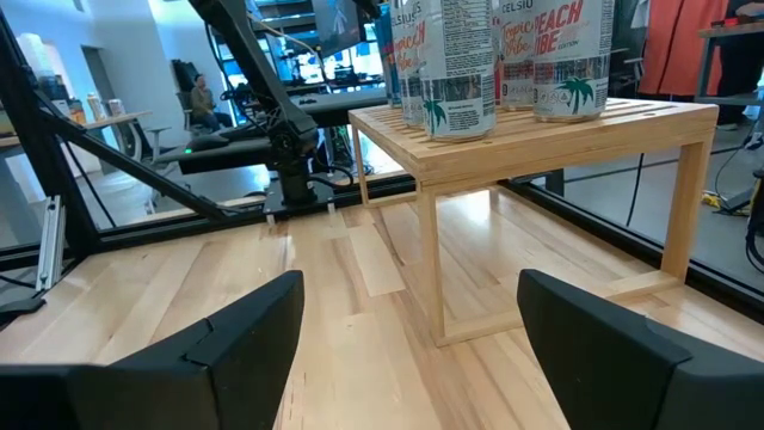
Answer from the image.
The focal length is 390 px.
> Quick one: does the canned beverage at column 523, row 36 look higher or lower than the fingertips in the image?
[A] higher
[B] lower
A
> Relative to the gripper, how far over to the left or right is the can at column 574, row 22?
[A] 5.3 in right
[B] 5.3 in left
A
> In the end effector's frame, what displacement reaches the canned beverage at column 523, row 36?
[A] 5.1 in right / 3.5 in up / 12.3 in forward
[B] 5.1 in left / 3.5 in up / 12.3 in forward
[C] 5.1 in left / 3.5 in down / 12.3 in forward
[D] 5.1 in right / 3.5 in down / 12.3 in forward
A
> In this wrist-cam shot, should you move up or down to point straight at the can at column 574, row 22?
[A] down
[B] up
B
